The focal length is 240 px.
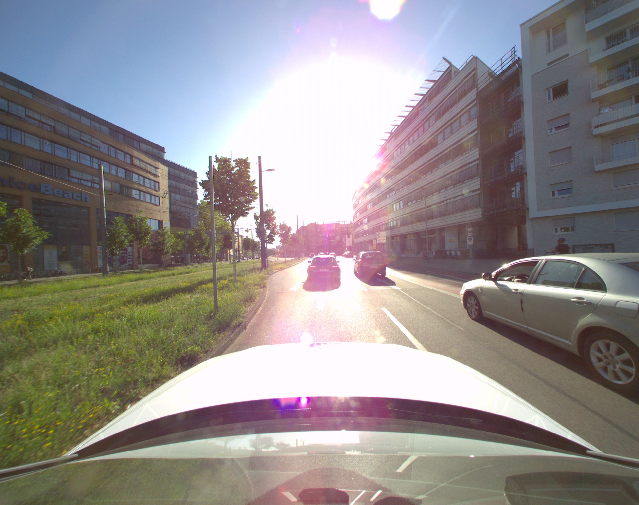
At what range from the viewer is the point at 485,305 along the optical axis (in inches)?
195

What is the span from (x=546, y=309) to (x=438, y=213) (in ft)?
109

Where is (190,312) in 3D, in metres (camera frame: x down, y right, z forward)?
(1.46, -3.24, 5.82)

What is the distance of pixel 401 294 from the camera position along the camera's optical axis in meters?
8.63

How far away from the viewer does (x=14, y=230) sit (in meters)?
23.0

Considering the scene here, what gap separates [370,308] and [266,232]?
1829 cm

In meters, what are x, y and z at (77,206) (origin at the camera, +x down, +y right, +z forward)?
(-6.75, -37.66, 36.53)

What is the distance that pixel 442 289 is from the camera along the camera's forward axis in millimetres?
9484

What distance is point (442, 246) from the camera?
3478 centimetres

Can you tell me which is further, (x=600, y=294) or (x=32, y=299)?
(x=32, y=299)

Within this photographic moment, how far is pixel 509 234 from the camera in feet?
108

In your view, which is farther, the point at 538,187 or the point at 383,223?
the point at 383,223

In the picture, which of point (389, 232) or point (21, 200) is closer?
point (21, 200)

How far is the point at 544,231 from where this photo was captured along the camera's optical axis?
21533 millimetres

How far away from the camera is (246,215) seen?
11.2 m

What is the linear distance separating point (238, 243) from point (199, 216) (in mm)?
31684

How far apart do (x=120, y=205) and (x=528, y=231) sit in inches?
2369

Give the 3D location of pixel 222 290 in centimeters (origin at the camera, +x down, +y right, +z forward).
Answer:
(157, -406, 962)

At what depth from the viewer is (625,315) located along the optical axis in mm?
2450

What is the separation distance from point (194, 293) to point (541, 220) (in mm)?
28121

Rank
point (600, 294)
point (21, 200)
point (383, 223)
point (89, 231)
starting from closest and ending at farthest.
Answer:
point (600, 294) → point (21, 200) → point (89, 231) → point (383, 223)

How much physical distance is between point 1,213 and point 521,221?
46.0 metres

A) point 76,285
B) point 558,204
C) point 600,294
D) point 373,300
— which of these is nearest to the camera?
point 600,294
